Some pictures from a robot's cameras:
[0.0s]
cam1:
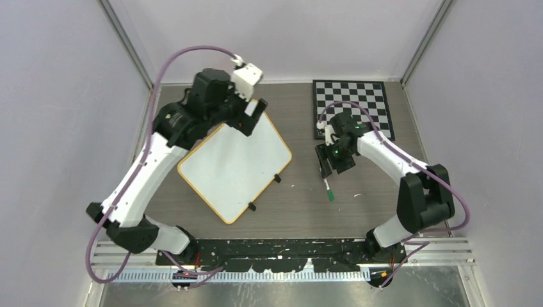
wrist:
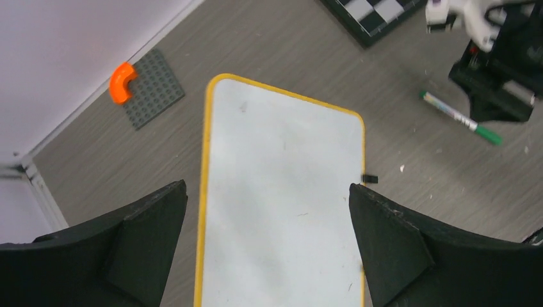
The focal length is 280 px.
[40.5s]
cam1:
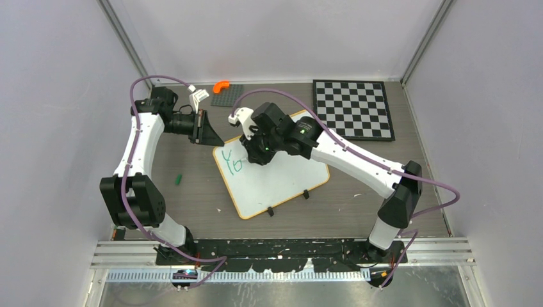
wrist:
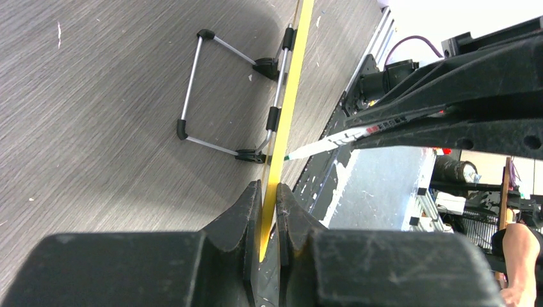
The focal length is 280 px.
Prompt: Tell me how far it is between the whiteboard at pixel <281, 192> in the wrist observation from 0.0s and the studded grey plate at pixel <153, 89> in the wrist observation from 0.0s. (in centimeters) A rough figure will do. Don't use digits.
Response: thirty-nine centimetres

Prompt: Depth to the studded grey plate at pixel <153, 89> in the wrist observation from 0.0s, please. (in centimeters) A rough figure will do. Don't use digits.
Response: fifty-seven centimetres

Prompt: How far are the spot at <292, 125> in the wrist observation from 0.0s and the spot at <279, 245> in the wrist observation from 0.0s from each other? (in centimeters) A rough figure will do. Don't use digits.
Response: fifteen centimetres

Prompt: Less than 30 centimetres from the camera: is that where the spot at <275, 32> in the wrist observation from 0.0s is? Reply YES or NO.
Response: NO

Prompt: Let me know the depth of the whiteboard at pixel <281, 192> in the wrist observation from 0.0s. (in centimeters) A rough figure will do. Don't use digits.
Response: thirty-four centimetres

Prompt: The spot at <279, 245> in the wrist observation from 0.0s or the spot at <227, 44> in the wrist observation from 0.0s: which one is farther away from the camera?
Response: the spot at <227, 44> in the wrist observation from 0.0s

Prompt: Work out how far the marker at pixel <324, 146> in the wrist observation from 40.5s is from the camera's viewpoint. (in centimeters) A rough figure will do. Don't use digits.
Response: twenty-one centimetres

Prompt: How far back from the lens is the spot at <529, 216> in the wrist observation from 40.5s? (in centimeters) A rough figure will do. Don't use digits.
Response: two hundred seventy-four centimetres

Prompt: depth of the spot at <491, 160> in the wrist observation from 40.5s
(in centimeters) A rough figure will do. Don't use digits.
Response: three hundred forty centimetres

